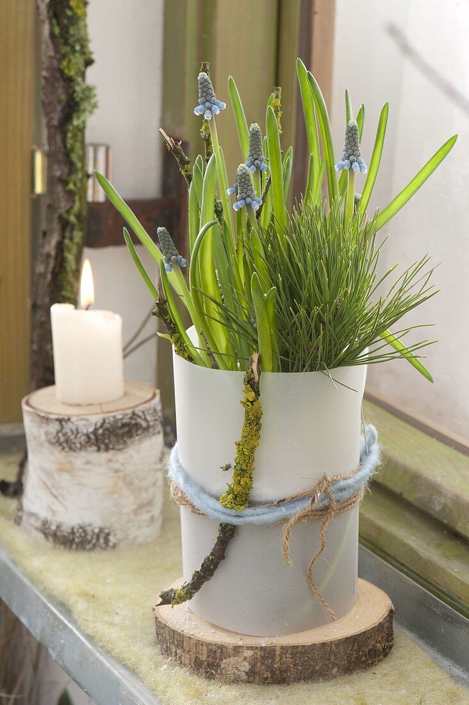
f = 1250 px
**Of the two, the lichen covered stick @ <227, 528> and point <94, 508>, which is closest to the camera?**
The lichen covered stick @ <227, 528>.

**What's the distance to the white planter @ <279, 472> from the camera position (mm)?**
About 823 mm.

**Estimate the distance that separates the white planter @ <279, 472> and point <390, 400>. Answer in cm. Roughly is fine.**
About 29 cm.

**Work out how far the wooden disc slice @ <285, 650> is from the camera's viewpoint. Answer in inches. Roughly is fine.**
About 33 in.

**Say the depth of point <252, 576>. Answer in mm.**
About 842 mm.

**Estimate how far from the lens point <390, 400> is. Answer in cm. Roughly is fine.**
About 109 cm.

